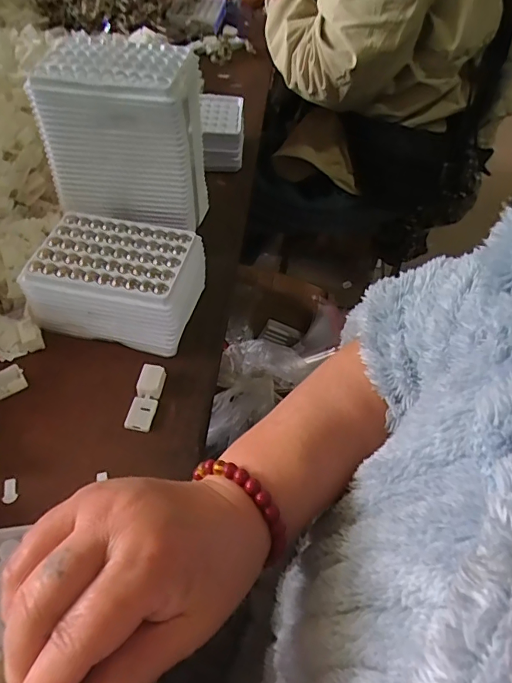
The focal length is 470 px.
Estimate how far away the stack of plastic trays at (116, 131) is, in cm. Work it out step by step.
Edge pixels: (116, 35), (116, 218)
Actual size ≈ 17.6 cm
Apparent size = 218 - 35 = 183 px
Distance from the camera = focal length · actual size / apparent size = 470 · 17.6 / 183 = 45.2 cm
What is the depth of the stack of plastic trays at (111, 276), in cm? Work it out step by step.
Edge pixels: (26, 263), (197, 302)
Actual size ≈ 15.7 cm
Apparent size = √((197 - 26)² + (302 - 263)²) = 175 px
Distance from the camera = focal length · actual size / apparent size = 470 · 15.7 / 175 = 42.2 cm
